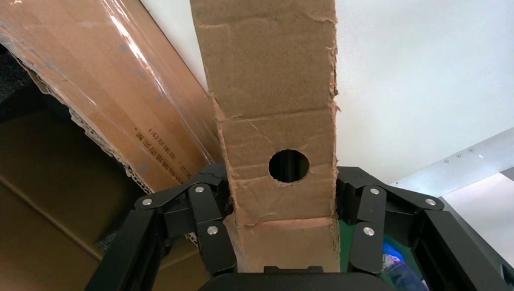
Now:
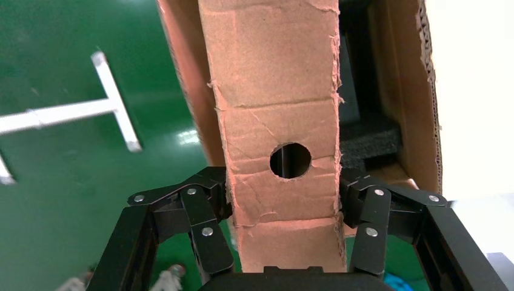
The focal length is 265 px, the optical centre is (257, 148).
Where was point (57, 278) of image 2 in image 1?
out of view
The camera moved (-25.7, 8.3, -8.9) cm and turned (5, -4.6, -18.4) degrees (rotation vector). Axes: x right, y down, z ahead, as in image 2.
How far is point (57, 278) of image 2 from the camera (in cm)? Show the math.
Match in image 1: out of view, so can't triangulate
Depth ≈ 177.1 cm
